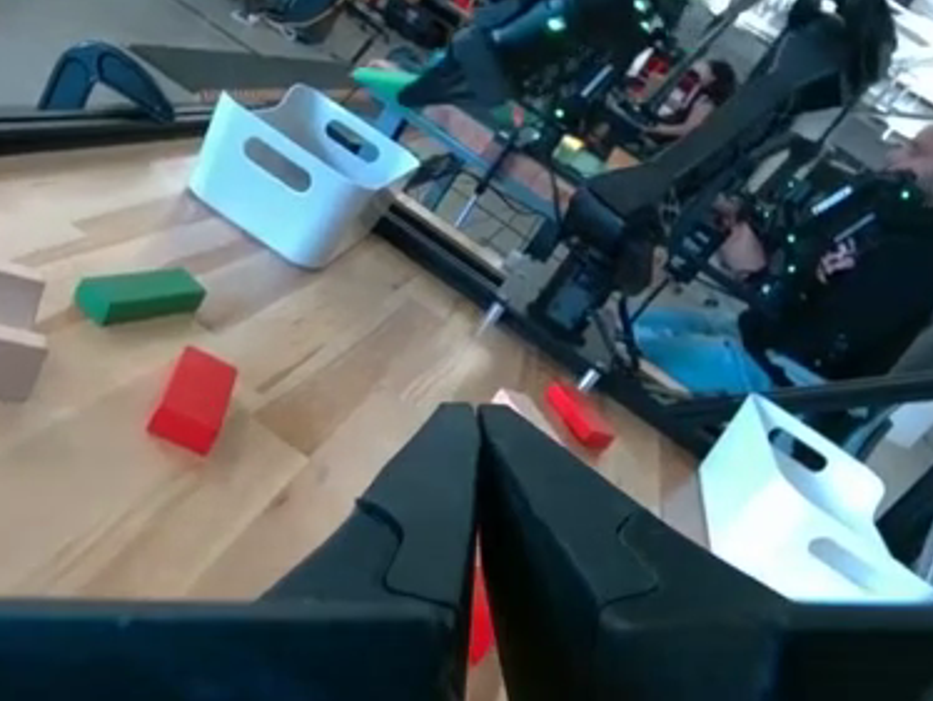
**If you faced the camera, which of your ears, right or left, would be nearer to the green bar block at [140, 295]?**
right

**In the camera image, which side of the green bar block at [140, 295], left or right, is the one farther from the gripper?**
left

